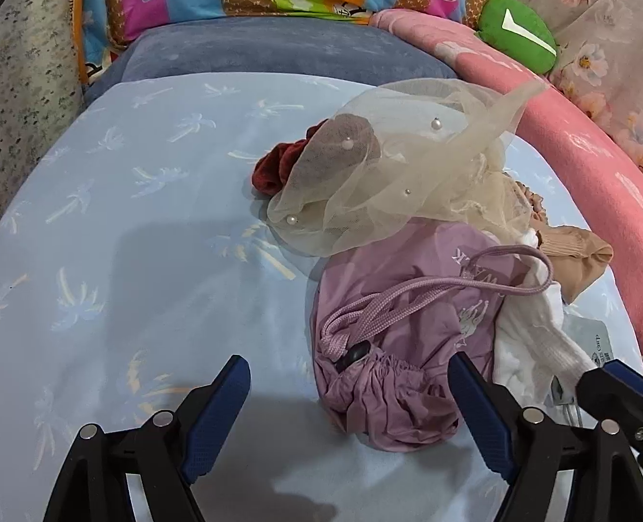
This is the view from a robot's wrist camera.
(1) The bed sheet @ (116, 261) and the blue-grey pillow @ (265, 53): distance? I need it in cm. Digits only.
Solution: 41.4
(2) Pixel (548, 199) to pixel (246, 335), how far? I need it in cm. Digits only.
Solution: 34.8
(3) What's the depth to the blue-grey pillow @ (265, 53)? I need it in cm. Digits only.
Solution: 39.1
